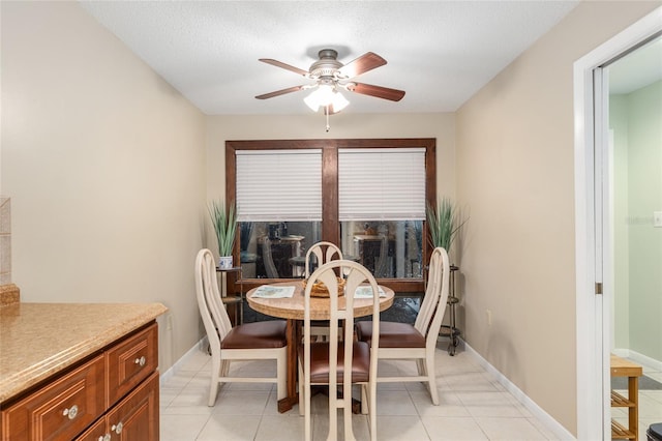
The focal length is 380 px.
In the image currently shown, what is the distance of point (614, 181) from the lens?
219 centimetres

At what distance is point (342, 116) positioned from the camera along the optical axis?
4.27m

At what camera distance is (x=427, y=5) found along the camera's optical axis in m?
2.13

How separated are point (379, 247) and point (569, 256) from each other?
233 centimetres

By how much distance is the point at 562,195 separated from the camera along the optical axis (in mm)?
2266

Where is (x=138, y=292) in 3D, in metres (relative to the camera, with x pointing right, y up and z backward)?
(-1.37, -0.51, -2.70)

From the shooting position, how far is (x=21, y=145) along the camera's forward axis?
1688 millimetres

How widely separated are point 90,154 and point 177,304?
1657 mm

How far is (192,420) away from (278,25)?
259 centimetres

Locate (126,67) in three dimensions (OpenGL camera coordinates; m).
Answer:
(-1.39, 1.04, -2.59)

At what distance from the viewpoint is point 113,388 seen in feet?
4.06

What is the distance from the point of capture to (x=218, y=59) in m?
2.81

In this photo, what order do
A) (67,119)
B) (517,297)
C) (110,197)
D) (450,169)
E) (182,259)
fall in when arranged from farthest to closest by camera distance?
(450,169) → (182,259) → (517,297) → (110,197) → (67,119)

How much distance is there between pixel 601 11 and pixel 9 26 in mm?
2792

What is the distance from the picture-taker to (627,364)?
210cm

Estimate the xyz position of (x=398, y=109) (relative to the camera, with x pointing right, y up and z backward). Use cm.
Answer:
(74, 121, -413)

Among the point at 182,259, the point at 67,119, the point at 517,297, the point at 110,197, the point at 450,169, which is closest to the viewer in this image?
the point at 67,119

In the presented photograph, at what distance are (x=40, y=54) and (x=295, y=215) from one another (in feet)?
9.11

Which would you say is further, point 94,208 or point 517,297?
point 517,297

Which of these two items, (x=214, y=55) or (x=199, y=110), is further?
(x=199, y=110)

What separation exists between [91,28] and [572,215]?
2.98m

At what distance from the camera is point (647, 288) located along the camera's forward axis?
2.16 meters

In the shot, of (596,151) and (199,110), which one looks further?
(199,110)
